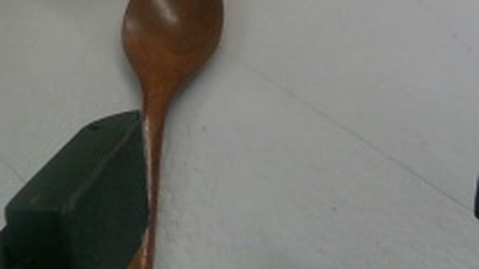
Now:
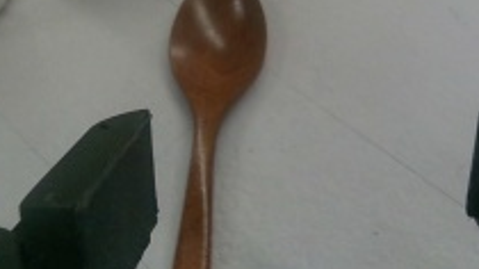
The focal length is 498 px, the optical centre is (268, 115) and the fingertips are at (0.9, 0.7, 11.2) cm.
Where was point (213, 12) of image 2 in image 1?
out of view
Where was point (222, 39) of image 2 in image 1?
[178, 20]
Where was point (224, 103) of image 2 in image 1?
[177, 81]
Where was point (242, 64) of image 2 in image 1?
[198, 45]
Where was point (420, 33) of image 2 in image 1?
[383, 15]
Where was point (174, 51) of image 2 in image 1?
[127, 31]
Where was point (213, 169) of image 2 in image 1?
[161, 145]
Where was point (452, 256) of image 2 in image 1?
[415, 232]
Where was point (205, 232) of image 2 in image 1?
[149, 207]
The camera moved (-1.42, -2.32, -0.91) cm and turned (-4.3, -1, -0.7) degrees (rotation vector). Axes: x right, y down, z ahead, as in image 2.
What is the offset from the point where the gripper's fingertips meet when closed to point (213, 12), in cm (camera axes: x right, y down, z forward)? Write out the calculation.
Match in image 1: out of view, so can't triangulate
Depth by eye ≈ 21.4 cm
Right of the camera = (x - centre x) · depth / focal length = (213 - 268) · 21.4 / 498 = -2.4 cm
Down from the camera = (y - centre y) · depth / focal length = (12 - 115) · 21.4 / 498 = -4.4 cm
Offset = (right, down, depth) - fingertips = (-2.4, -4.4, 21.4) - (0.9, 0.7, 11.2) = (-3.3, -5.1, 10.2) cm
If I closed now, would that point be between the fingertips? no
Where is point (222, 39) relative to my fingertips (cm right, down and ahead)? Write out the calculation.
Match in image 1: (178, 20)
Lens distortion: small
With the camera's turn undone = (178, 20) rotated by (4.3, 1, 0.7) degrees = (187, -20)
Disparity in y = -20 - 39 = -59 px
Pixels from centre = -20 - 115 = -135 px
Depth = (focal length · move down - pixels from centre · move ahead) / disparity = (498 · (-2.32) - (-135) · (-0.91)) / (-59) = (-1155.36 - 122.85) / (-59) = -1278.21 / (-59) = 21.7 cm
Right of the camera = (x - centre x) · depth / focal length = (222 - 268) · 21.7 / 498 = -2.0 cm
Down from the camera = (y - centre y) · depth / focal length = (39 - 115) · 21.7 / 498 = -3.3 cm
Offset = (right, down, depth) - fingertips = (-2.0, -3.3, 21.7) - (0.9, 0.7, 11.2) = (-2.9, -4.0, 10.5) cm
If I closed now, would that point be between the fingertips? no
